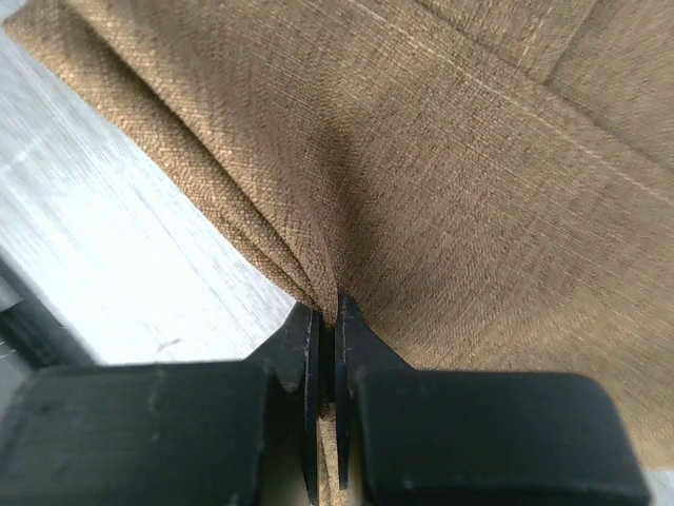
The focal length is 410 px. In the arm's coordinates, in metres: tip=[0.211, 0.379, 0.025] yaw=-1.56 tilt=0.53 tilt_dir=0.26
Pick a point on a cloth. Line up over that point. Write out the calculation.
Cloth: at (417, 158)
Spot straight below the gripper: (330, 302)
Error right in the picture ~ 0.027 m
Error up in the picture ~ 0.052 m
Picture right, in the arm's axes = (cos(yaw), sin(yaw)) = (cos(-1.56), sin(-1.56)) = (0.011, -1.000)
Picture up, in the arm's axes = (-sin(yaw), cos(yaw)) = (1.000, 0.011)
Move = error right * picture right + error up * picture up = 0.027 * (0.011, -1.000) + 0.052 * (1.000, 0.011) = (0.052, -0.026) m
Target = tip + move = (0.211, 0.379) + (0.052, -0.026) = (0.263, 0.353) m
Length of the move = sqrt(0.052**2 + (-0.026)**2) = 0.058 m
Lined up to begin with (within 0.02 m)? 0.058 >= 0.02, so no
